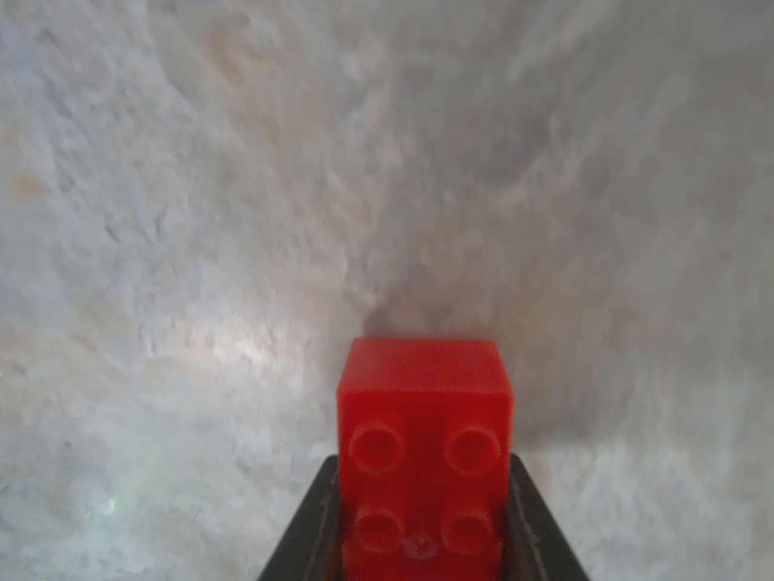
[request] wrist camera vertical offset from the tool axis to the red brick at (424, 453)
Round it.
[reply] up by 2 cm
